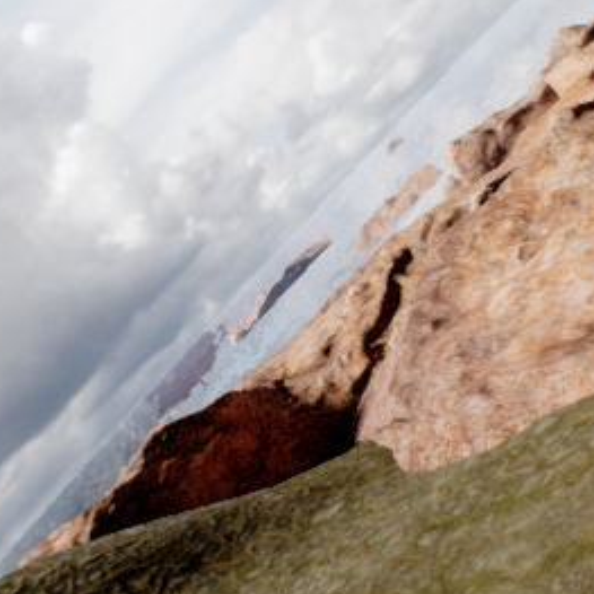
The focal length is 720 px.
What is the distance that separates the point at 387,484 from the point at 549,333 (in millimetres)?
8170

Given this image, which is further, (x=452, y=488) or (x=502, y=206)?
(x=502, y=206)

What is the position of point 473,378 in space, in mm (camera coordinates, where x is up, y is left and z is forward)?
(-3008, -6553, 26972)

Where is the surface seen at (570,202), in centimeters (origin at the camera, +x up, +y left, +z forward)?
(538, -1547, 4087)

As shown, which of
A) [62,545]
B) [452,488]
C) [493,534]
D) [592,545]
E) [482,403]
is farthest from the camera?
[62,545]

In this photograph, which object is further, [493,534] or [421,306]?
[421,306]

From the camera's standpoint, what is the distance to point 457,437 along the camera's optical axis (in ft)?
81.3

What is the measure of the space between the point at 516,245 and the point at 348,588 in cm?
2791

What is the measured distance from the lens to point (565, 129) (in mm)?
47509

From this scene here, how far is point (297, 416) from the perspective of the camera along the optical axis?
49177mm

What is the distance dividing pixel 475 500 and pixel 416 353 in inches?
762

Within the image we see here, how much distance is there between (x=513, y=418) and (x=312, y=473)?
13862mm

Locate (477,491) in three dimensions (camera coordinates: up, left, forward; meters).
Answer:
(-5.12, -4.78, 19.24)

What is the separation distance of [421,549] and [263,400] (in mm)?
36318

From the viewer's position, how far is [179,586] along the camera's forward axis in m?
26.0

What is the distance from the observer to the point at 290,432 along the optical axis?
157 ft

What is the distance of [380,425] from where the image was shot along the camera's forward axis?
1395 inches

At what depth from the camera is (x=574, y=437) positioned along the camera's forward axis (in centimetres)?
1787

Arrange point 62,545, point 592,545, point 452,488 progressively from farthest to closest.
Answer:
point 62,545, point 452,488, point 592,545

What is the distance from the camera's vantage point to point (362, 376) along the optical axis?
5413cm

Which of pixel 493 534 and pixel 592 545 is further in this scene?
pixel 493 534

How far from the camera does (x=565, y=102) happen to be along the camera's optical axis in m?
68.6

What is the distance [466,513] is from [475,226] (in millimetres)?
33184
